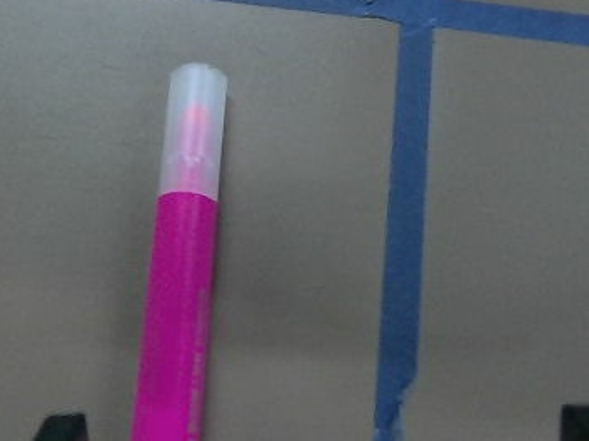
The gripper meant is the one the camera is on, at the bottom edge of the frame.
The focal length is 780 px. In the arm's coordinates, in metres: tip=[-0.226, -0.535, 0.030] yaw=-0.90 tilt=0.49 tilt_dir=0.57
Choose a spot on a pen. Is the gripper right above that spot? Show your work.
Pen: at (167, 418)
Going straight down, the gripper lands at: (305, 434)
Error right in the picture: about -0.033 m
Error up in the picture: about 0.004 m
Picture right, in the arm's axes = (cos(yaw), sin(yaw)) = (cos(-0.90), sin(-0.90)) = (0.622, -0.783)
Picture up, in the arm's axes = (-sin(yaw), cos(yaw)) = (0.783, 0.622)
Move = error right * picture right + error up * picture up = -0.033 * (0.622, -0.783) + 0.004 * (0.783, 0.622) = (-0.017, 0.028) m
Target = tip + move = (-0.226, -0.535) + (-0.017, 0.028) = (-0.243, -0.507) m
Length of the move = sqrt((-0.017)^2 + 0.028^2) = 0.033 m
Lined up (within 0.02 m)? 0.033 >= 0.02, so no
